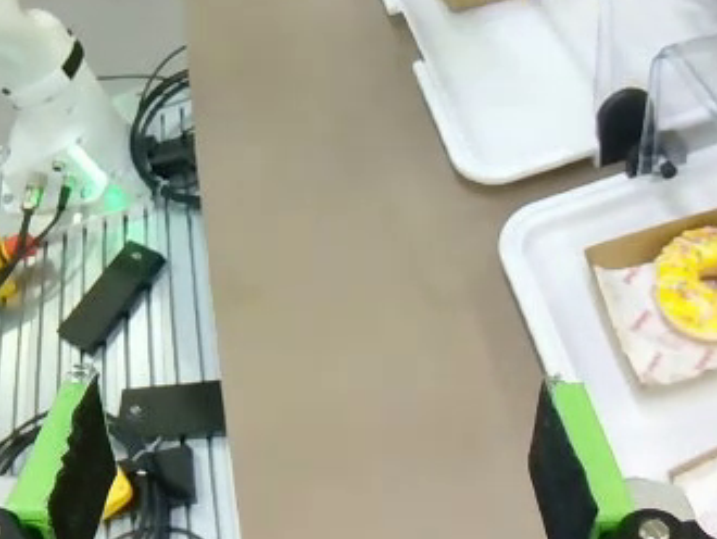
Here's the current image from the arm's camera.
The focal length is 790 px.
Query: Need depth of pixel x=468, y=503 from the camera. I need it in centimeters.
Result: 55.2cm.
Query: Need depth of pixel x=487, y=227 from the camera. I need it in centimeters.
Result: 68.2cm.
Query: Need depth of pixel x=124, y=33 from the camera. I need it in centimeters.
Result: 248.2cm.
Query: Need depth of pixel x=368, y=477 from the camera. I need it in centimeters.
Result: 57.9cm.
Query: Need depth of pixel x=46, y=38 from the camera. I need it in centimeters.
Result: 85.6cm.
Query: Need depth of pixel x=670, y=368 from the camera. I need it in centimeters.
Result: 55.7cm.
